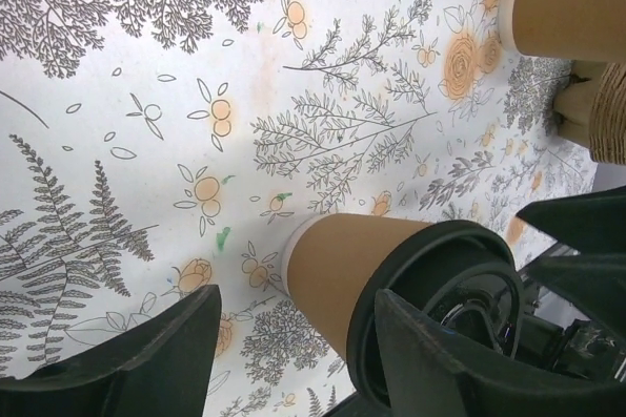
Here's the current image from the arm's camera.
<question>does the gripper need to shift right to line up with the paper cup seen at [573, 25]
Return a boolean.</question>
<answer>True</answer>
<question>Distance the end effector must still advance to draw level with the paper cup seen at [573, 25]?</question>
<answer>20.3 centimetres</answer>
